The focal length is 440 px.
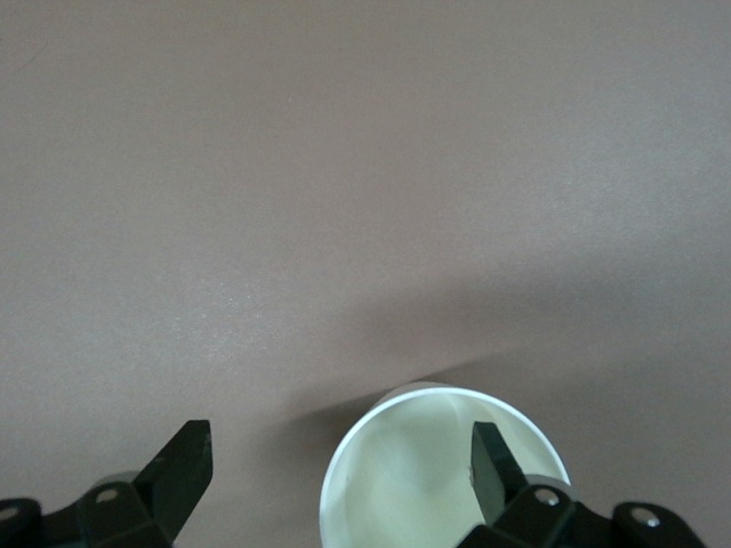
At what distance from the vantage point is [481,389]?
0.715ft

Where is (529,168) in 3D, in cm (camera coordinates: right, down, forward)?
(8.3, -5.7, 22.8)

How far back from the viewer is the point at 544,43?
23.4 centimetres

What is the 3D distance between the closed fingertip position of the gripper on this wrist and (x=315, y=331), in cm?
6.9

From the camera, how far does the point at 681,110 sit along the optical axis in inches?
9.05

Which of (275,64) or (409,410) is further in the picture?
(275,64)

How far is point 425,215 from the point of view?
0.226 meters

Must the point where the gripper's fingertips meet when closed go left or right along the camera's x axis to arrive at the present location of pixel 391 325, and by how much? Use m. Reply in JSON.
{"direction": "right", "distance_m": 0.021}

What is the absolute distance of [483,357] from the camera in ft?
0.720

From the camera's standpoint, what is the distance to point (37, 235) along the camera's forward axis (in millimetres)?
226

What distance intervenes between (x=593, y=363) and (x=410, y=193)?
12.5cm

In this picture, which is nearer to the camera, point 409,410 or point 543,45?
point 409,410

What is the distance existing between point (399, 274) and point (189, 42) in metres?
0.167

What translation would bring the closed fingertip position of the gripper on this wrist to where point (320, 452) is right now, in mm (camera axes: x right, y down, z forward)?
(-14, 23, 52)

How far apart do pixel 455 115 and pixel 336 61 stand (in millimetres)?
69

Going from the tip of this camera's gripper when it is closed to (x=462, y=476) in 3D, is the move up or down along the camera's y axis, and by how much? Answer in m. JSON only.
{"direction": "down", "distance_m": 0.031}

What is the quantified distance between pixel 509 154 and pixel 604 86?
0.208 ft

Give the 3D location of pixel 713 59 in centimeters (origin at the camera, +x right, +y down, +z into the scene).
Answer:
(18.1, -11.6, 23.2)

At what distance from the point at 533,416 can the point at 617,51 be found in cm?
19.5

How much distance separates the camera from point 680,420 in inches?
8.50

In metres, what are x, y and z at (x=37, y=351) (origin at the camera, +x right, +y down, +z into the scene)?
(-0.168, 0.036, 0.221)

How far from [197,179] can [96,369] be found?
10.8 centimetres

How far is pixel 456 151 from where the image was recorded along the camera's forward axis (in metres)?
0.229

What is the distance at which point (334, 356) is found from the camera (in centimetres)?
22.0
